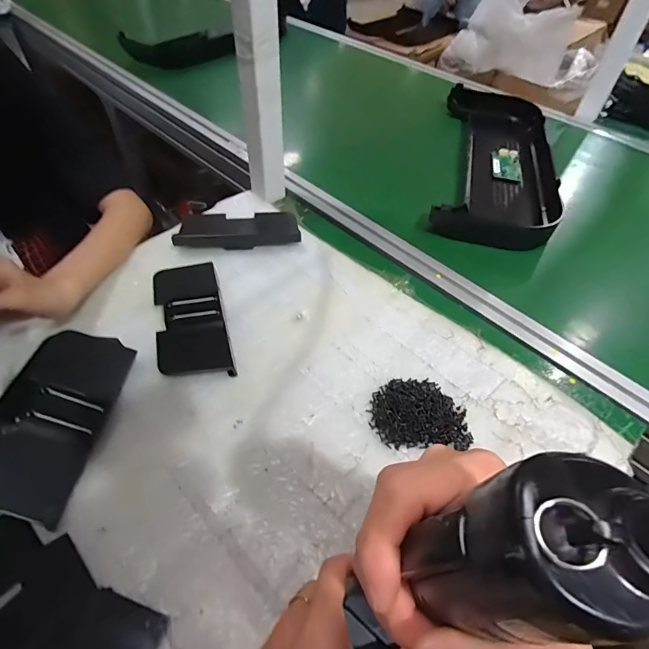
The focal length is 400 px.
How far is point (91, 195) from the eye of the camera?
607mm

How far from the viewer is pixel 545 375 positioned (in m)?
0.446

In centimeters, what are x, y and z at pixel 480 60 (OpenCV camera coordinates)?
(70.7, -119.9, 182.5)

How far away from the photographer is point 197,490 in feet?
1.130

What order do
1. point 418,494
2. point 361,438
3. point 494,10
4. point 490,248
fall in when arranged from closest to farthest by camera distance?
point 418,494, point 361,438, point 490,248, point 494,10

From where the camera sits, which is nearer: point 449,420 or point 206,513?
point 206,513

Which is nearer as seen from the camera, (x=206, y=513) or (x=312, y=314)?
(x=206, y=513)

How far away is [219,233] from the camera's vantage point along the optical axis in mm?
556

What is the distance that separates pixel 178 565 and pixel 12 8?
1661mm

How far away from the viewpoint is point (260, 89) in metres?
0.509

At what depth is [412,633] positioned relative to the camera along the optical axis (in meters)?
0.138

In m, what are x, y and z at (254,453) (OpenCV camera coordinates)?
(-0.064, 0.118, 0.366)

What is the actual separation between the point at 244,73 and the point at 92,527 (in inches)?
20.44

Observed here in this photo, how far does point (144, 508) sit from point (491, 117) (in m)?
0.963

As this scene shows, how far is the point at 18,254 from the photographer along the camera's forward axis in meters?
0.630

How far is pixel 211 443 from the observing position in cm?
37.1

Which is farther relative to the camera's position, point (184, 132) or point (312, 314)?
point (184, 132)

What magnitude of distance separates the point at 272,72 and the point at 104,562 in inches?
21.29

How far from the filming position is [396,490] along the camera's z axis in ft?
0.452

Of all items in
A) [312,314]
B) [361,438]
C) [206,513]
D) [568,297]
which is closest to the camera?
[206,513]

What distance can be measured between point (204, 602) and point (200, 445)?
0.404ft

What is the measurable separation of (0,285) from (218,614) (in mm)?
319

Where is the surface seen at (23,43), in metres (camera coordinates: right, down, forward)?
(-0.958, -0.895, 1.279)
